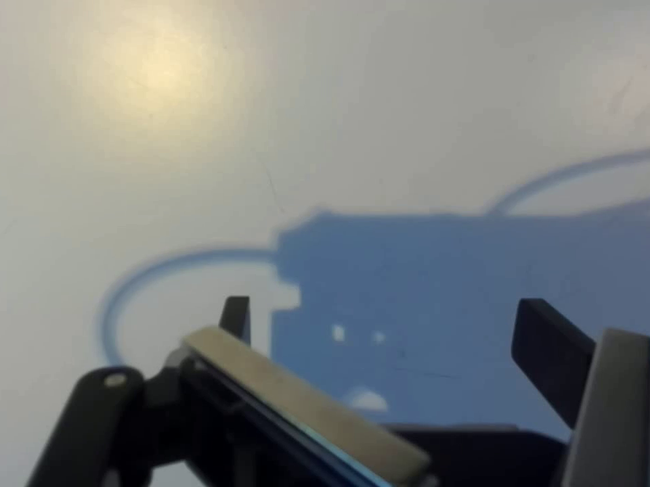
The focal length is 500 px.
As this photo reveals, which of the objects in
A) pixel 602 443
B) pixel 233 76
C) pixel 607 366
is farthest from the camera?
pixel 233 76

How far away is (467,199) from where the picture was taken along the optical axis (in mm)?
249

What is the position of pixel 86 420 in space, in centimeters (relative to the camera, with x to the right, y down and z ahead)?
(-4.3, 3.2, 8.6)

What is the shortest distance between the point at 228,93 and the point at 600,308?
8.52 inches

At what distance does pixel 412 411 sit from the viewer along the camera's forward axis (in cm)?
27.2

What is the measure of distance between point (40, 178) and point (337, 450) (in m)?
0.22

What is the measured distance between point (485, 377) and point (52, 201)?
24.0cm

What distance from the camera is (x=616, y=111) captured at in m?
0.24

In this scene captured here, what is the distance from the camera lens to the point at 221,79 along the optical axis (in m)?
0.23

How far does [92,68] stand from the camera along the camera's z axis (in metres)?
0.23

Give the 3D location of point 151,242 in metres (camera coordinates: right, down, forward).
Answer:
(-0.087, -0.001, 0.245)

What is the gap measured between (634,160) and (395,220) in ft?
0.38

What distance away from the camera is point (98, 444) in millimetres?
81

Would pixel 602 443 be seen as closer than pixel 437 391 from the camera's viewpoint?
Yes

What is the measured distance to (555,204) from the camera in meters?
0.25

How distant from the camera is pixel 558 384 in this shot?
141 mm

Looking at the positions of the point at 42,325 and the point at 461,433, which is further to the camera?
the point at 42,325

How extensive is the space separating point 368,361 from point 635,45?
0.644ft

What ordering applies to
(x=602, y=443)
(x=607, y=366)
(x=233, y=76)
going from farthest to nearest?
(x=233, y=76) → (x=607, y=366) → (x=602, y=443)

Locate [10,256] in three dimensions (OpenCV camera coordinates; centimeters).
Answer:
(-16.0, 0.7, 24.2)

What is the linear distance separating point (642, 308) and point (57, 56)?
0.31 m

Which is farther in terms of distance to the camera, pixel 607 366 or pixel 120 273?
pixel 120 273

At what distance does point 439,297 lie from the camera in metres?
0.26
